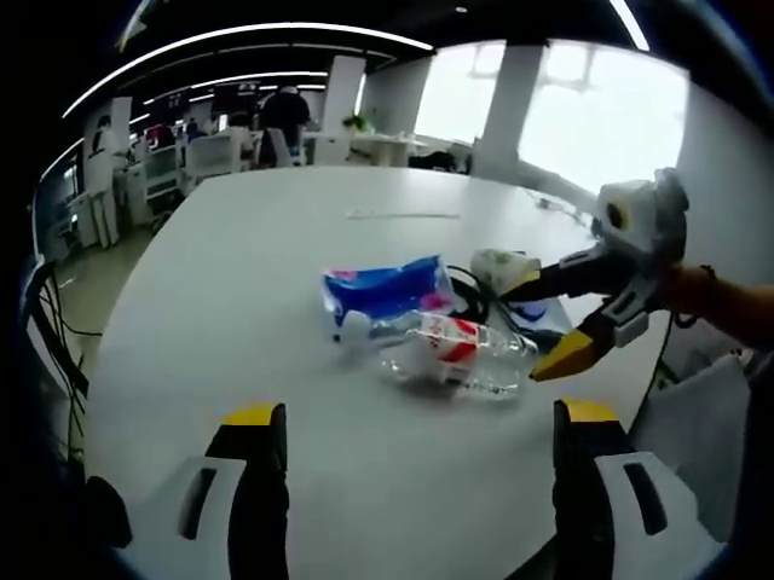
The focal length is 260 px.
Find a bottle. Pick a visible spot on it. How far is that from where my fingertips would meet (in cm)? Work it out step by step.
Where the fingertips would meet: pixel (408, 395), depth ~ 12.4 cm
Bottle: pixel (420, 344), depth ~ 20.2 cm
Forward = object depth - fingertip depth = 20.2 - 12.4 = 7.8 cm
Right of the fingertips ~ 0.8 cm
Down from the fingertips ~ -1.2 cm
Straight-line distance = sqrt(forward**2 + right**2 + down**2) = sqrt(7.8**2 + 0.8**2 + (-1.2)**2) = 7.9 cm
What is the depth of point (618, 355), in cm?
30.8
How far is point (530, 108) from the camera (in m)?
2.11
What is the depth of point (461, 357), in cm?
19.8
